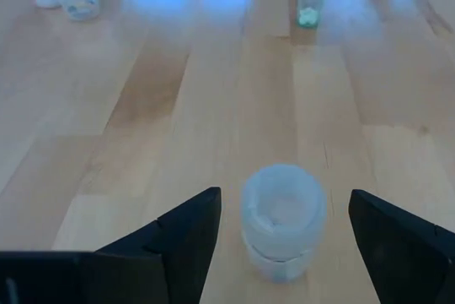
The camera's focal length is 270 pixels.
the small whitish medicine bottle at x=283, y=221 distance to camera: 0.099 meters
the small whitish medicine bottle at x=283, y=221 vert. offset from the gripper's centerline, wrist cam: down 0.001 meters
the small whitish medicine bottle at x=283, y=221 sideways correction: left 0.002 meters
